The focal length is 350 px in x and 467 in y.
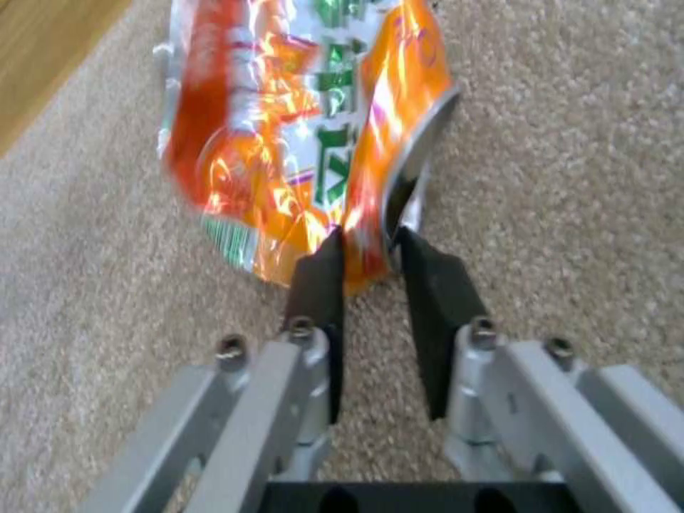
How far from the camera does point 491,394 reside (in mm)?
76

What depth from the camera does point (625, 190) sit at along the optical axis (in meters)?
0.106

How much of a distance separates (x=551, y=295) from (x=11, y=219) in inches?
19.28

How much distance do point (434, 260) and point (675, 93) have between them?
88 mm

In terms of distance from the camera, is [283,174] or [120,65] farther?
[120,65]

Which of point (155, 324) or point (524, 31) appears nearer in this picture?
point (524, 31)

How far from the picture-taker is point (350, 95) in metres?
0.129

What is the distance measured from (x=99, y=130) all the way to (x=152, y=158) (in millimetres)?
124

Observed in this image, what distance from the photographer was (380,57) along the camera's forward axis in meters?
0.118

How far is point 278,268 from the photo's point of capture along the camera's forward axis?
0.442 feet

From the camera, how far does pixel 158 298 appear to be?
0.659ft

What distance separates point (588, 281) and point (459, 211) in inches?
1.76

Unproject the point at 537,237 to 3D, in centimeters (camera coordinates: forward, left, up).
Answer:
(11.4, -6.5, 0.4)

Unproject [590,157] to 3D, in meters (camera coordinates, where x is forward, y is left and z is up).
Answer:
(0.114, -0.083, 0.024)

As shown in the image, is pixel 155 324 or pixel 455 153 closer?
pixel 455 153

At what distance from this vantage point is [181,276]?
0.650ft

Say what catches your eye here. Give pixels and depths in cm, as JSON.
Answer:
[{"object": "packet", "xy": [300, 121], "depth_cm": 13.4}]

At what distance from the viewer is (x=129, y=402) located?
184 millimetres
